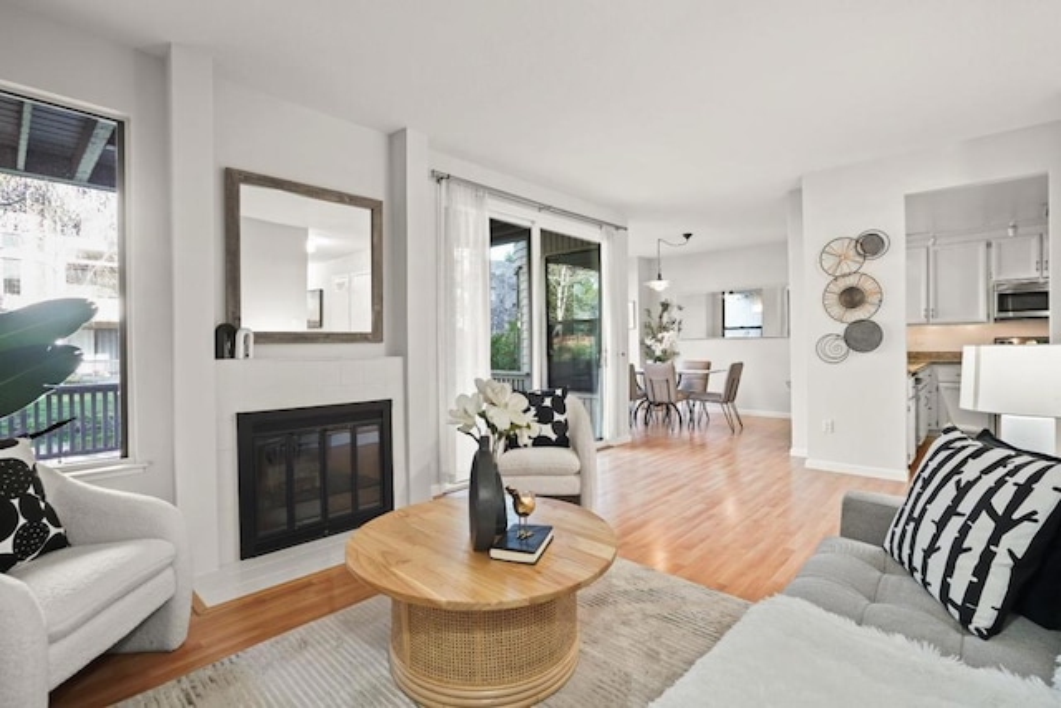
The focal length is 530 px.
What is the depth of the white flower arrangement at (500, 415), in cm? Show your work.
Opposite edges: (458, 395), (536, 436)
Physical size ≈ 32.8 cm
Size in the image = sqrt((536 - 458)^2 + (436 - 395)^2) = 88 px
Distance from the camera = focal length * physical size / size in the image = 530 * 32.8 / 88 = 197.5 cm
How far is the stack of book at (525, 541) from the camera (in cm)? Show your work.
Opposite edges: (490, 557), (552, 527)
Physical size ≈ 22.9 cm
Size in the image = sqrt((552 - 490)^2 + (557 - 527)^2) = 69 px
Distance from the camera = focal length * physical size / size in the image = 530 * 22.9 / 69 = 175.9 cm
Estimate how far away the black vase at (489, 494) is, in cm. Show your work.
Opposite edges: (482, 435), (487, 552)
Physical size ≈ 39.8 cm
Size in the image = sqrt((487 - 482)^2 + (552 - 435)^2) = 117 px
Distance from the camera = focal length * physical size / size in the image = 530 * 39.8 / 117 = 180.3 cm
